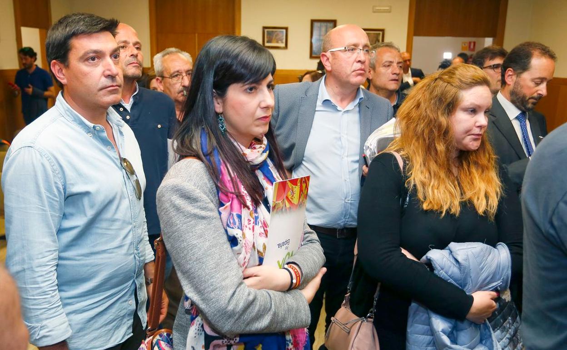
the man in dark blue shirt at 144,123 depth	2.33 m
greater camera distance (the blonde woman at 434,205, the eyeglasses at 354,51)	the eyeglasses
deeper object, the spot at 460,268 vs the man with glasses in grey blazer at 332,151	the man with glasses in grey blazer at 332,151
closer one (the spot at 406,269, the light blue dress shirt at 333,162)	the spot at 406,269
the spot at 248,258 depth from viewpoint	1.56 m
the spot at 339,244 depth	2.30 m
